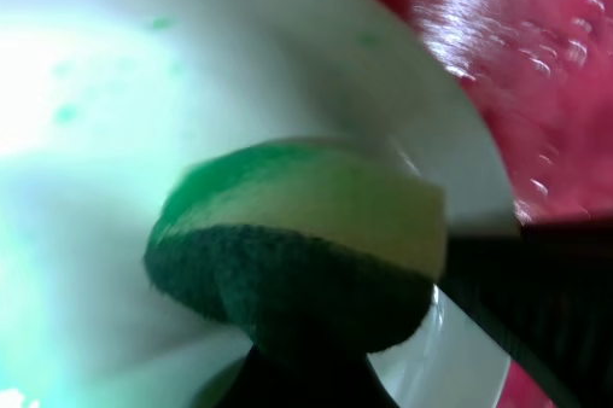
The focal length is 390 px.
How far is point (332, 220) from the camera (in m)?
0.071
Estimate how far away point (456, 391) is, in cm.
11.6
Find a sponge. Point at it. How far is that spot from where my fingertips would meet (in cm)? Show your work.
Where the fingertips would meet: pixel (304, 330), depth ≈ 9.5 cm
Sponge: pixel (296, 246), depth ≈ 6.9 cm
Forward = object depth − fingertip depth = 6.9 − 9.5 = -2.6 cm
Right of the fingertips ≈ -0.1 cm
Down from the fingertips ≈ -2.4 cm
Total distance = √(forward² + right² + down²) = √((-2.6)² + (-0.1)² + (-2.4)²) = 3.5 cm
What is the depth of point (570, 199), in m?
0.131
